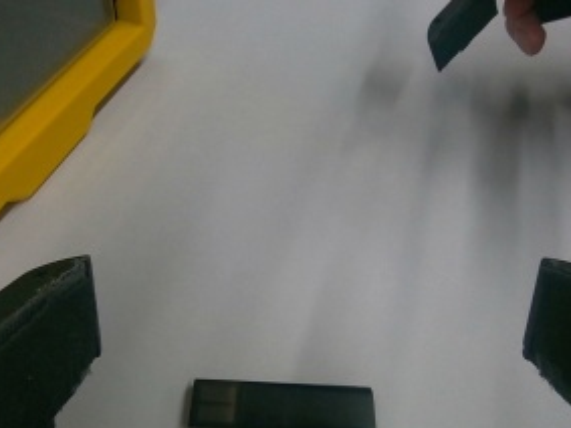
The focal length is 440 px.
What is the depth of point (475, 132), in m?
0.252
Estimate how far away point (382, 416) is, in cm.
15.3
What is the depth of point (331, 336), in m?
0.169
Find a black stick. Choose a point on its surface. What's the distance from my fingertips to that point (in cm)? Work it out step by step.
Where the fingertips would meet: at (312, 267), depth: about 11.2 cm
Black stick: at (281, 410), depth: about 14.3 cm
Ahead = object depth - fingertip depth = 14.3 - 11.2 = 3.1 cm
Right of the fingertips: about -0.7 cm
Down from the fingertips: about 4.9 cm
Total distance = sqrt(ahead^2 + right^2 + down^2) = sqrt(3.1^2 + (-0.7)^2 + 4.9^2) = 5.8 cm
